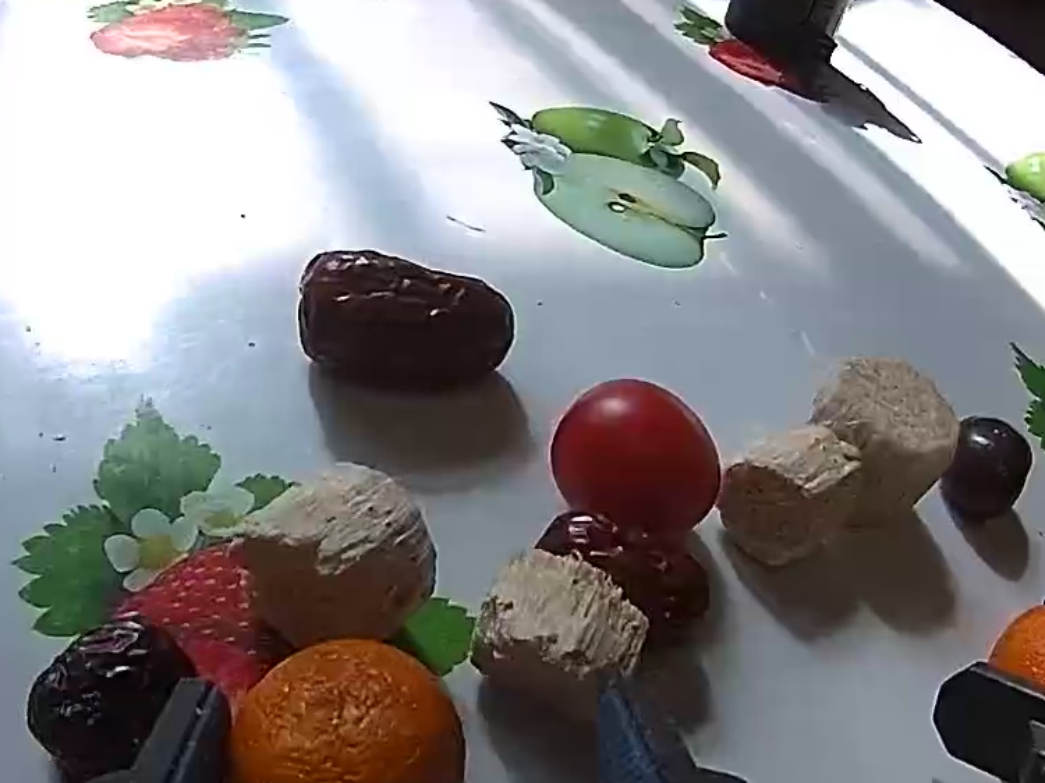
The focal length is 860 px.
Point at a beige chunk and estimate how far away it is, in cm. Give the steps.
Pixel: (337, 556)
Edges: (251, 588), (427, 530)
Apparent span = sqrt((427 - 251)^2 + (588 - 530)^2) = 185 px
Physical span ≈ 2.8 cm
Depth = focal length * physical span / apparent span = 860 * 2.8 / 185 = 13.0 cm
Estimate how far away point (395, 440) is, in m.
0.171
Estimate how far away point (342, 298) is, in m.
0.162
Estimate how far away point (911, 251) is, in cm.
26.0
